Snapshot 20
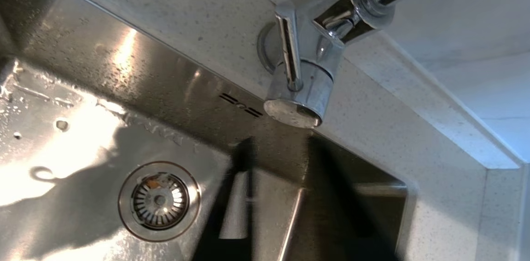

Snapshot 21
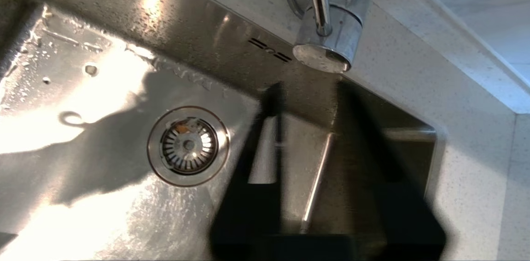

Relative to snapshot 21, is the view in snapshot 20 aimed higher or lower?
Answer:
Higher
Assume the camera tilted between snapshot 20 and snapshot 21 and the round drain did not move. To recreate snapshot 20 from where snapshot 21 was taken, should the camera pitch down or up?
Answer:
Up
